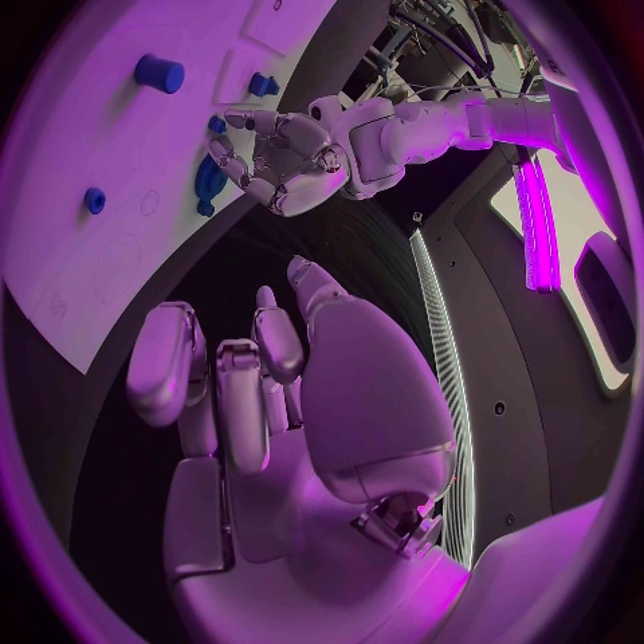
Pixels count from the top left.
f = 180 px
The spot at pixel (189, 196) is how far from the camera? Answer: 0.17 m
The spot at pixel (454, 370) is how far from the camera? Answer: 1.44 m
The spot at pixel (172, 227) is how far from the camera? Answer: 0.17 m
